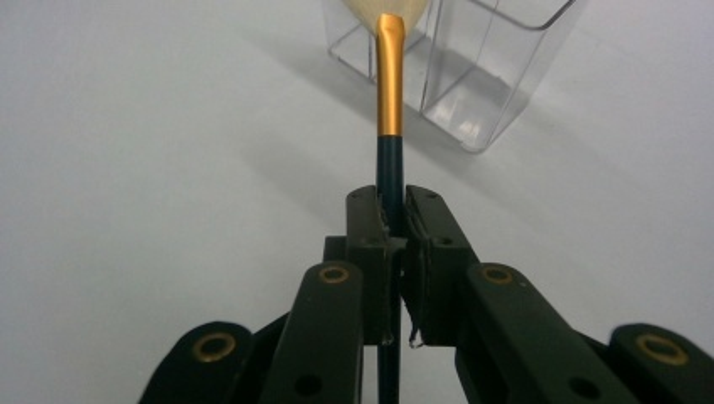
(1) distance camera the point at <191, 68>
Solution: approximately 24.9 centimetres
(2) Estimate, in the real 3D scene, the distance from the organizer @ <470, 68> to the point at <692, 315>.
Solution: approximately 15.6 centimetres
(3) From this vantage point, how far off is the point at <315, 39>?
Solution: approximately 25.5 centimetres
